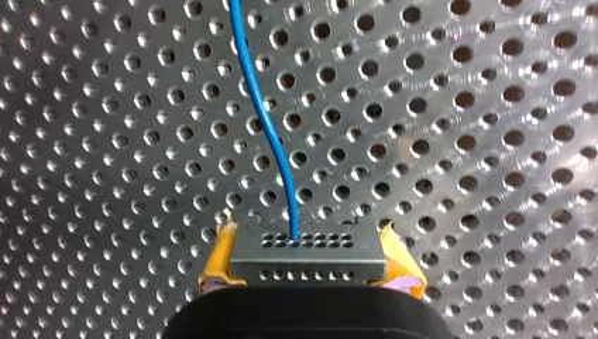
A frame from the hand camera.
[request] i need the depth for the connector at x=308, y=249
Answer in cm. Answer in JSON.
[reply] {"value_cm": 12.3}
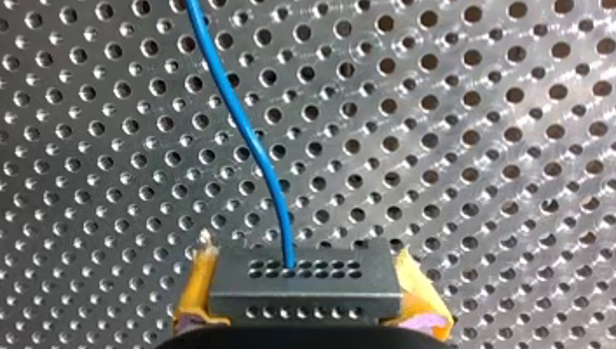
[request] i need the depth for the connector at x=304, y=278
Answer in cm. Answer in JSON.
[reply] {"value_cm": 12.1}
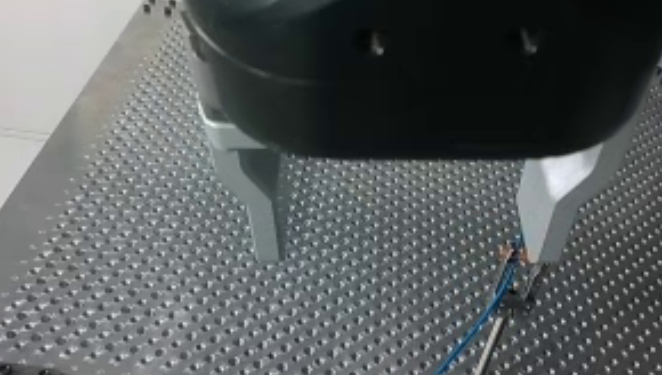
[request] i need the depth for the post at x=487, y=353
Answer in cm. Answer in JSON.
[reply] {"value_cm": 53.2}
